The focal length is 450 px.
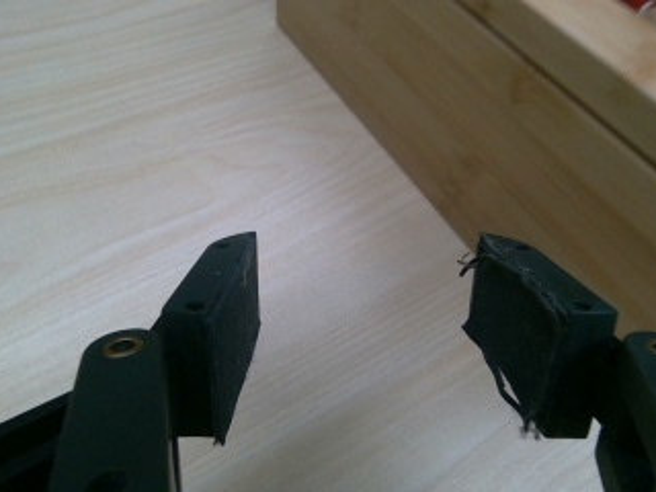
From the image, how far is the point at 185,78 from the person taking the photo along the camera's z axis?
0.21m

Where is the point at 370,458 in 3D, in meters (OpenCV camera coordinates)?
(0.013, 0.065, 0.135)

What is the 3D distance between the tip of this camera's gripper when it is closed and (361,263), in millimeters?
55

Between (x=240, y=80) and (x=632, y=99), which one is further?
(x=240, y=80)

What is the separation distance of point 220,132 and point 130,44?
76mm

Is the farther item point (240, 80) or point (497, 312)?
point (240, 80)

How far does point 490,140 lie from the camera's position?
142 millimetres

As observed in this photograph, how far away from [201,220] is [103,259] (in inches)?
1.47

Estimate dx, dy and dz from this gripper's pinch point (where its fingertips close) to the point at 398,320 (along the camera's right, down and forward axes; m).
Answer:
(0.015, 0.019, 0.045)

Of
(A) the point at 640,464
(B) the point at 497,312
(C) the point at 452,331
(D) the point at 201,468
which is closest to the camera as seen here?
(A) the point at 640,464

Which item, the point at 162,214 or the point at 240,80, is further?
the point at 240,80

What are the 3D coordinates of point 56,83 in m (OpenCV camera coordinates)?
(-0.124, -0.075, 0.203)

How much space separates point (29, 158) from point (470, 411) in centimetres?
19.4

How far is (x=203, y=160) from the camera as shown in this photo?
0.613 ft

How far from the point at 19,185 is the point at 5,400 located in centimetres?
8.4

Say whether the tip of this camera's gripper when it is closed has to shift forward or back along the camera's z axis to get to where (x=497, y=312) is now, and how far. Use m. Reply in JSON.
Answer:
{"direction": "back", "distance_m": 0.025}

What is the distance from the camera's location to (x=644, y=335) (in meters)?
0.07

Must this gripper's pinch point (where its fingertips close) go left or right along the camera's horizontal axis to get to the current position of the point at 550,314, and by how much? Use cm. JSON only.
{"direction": "right", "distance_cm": 2.6}

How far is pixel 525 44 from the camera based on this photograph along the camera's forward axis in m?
0.12

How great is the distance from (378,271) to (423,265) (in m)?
0.02

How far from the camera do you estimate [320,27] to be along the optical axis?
0.20 m

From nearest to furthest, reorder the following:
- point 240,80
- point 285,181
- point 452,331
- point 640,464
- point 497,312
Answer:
point 640,464
point 497,312
point 452,331
point 285,181
point 240,80

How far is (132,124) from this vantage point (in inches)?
7.63

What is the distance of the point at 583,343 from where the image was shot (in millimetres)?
71

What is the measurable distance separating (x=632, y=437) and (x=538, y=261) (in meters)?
0.03

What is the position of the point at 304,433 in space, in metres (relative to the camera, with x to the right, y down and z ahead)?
(-0.007, 0.058, 0.137)

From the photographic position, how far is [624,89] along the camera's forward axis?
0.10 m
